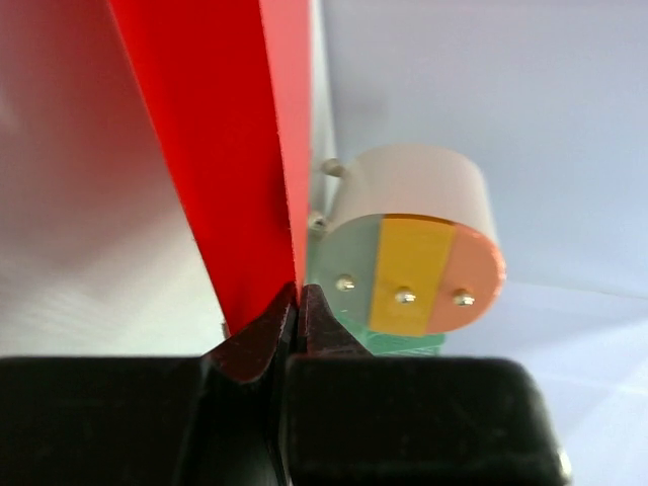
As seen in the photo, which lies farther from the camera: pixel (630, 98) or pixel (47, 135)?
Of pixel (630, 98) and pixel (47, 135), the one with the larger depth is pixel (630, 98).

As seen in the photo, which lies farther from the camera: pixel (617, 241) or pixel (430, 304)?
Of pixel (617, 241) and pixel (430, 304), the one with the larger depth is pixel (617, 241).

As seen in the photo, which lies farther from the camera: pixel (92, 27) or pixel (601, 273)?
Of pixel (92, 27) and pixel (601, 273), the one with the larger depth is pixel (601, 273).

Tell me how far into the scene pixel (558, 182) sits, measured from the camera.
Pixel (558, 182) appears at a camera distance of 70.0 centimetres.

How long would a straight line from pixel (92, 27) to pixel (558, 182) be?
The distance of pixel (92, 27) from pixel (558, 182) is about 76.2 centimetres.

